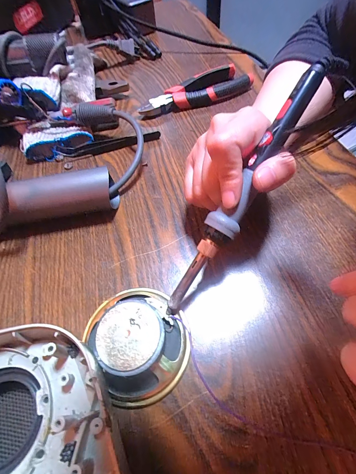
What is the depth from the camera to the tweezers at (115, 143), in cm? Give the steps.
Edges: (57, 152), (160, 136)
Real size across the line of sight ≈ 12.2 cm
Apparent size = √((160 − 57)² + (152 − 136)²) = 104 px
Focal length ≈ 240 px
Distance = focal length × real size / apparent size = 240 × 12.2 / 104 = 28.2 cm
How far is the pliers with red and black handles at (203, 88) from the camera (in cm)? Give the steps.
Edges: (138, 111), (252, 74)
Real size across the line of sight ≈ 16.2 cm
Apparent size = √((252 − 138)² + (111 − 74)²) = 120 px
Distance = focal length × real size / apparent size = 240 × 16.2 / 120 = 32.4 cm
